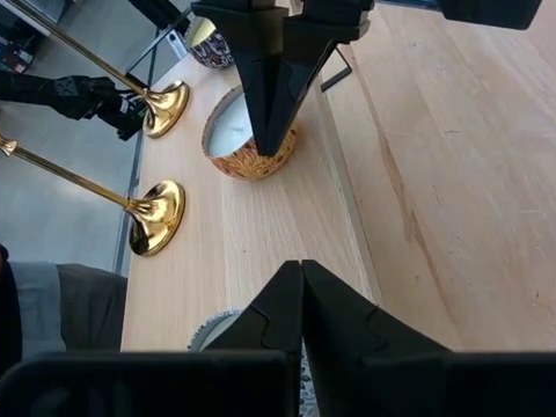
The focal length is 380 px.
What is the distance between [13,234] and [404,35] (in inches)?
157.43

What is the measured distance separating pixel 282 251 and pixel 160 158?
0.197 metres

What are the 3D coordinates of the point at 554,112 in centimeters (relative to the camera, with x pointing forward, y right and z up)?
(29.8, 21.5, 7.5)

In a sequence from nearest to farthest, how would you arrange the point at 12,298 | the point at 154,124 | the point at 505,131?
the point at 505,131
the point at 154,124
the point at 12,298

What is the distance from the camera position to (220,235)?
0.250m

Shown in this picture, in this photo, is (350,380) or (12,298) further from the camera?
(12,298)

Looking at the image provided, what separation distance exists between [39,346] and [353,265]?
682mm

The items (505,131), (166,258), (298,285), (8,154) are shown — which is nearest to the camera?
(298,285)

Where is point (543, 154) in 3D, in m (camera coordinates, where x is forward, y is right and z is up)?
(0.290, 0.202, 0.041)

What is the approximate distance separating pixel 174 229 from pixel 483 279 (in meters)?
0.234

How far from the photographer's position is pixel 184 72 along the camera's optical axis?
39.7 centimetres

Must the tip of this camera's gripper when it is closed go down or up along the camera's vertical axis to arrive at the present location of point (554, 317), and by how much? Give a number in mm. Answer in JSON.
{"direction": "down", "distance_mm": 52}

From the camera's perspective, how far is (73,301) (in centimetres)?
71.8

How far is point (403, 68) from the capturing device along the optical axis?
1.352 feet

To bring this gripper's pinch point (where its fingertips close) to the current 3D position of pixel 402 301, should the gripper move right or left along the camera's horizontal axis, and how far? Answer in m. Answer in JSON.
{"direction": "right", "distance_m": 0.095}

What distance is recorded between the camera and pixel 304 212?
0.698 feet

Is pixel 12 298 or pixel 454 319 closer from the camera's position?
pixel 454 319

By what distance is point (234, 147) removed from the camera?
0.223m

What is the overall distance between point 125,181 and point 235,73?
2.350 m

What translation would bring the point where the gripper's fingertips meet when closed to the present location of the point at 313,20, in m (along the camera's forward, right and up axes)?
(0.039, 0.008, 0.094)

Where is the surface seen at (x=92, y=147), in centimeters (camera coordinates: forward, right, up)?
(314.6, -160.6, 52.5)

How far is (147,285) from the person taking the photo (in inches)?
10.96

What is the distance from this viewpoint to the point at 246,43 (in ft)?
0.536

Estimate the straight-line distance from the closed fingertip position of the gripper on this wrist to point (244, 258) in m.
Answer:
0.121

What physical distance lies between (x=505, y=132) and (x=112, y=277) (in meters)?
0.798

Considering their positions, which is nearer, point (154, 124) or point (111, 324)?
point (154, 124)

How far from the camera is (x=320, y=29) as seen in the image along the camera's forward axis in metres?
0.147
